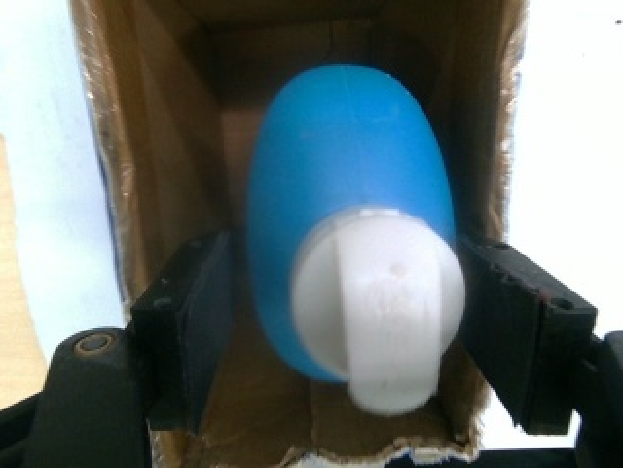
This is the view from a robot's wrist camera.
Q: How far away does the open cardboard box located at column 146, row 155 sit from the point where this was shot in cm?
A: 11.8 cm.
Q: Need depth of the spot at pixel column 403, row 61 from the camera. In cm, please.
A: 17.5 cm.
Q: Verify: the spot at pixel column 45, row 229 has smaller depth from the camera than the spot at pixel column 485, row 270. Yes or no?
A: No.
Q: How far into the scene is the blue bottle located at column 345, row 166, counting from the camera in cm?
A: 7.5 cm.
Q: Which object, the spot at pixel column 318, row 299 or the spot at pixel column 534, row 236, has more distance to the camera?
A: The spot at pixel column 534, row 236.
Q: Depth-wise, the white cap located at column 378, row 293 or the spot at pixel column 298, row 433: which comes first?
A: The white cap located at column 378, row 293.
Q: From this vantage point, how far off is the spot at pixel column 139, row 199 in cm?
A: 10.9 cm.
